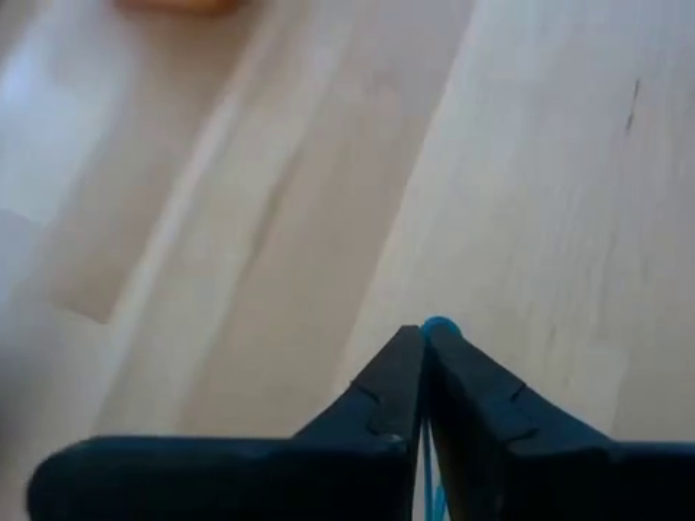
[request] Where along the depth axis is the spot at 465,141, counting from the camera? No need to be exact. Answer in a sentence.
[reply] Along the camera's viewing axis, the spot at 465,141 is 18 cm out.
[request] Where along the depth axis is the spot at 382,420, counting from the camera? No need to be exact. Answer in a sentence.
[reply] Along the camera's viewing axis, the spot at 382,420 is 6 cm out.
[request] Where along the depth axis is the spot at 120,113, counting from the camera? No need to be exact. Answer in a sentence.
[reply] Along the camera's viewing axis, the spot at 120,113 is 20 cm out.
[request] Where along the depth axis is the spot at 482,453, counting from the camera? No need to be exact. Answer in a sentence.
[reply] Along the camera's viewing axis, the spot at 482,453 is 7 cm out.
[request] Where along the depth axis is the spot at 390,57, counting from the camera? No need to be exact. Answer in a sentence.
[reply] Along the camera's viewing axis, the spot at 390,57 is 19 cm out.
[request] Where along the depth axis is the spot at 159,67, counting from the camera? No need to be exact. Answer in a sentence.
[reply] Along the camera's viewing axis, the spot at 159,67 is 21 cm out.
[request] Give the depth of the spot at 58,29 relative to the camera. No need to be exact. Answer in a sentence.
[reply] The camera's distance to the spot at 58,29 comes out to 22 cm.
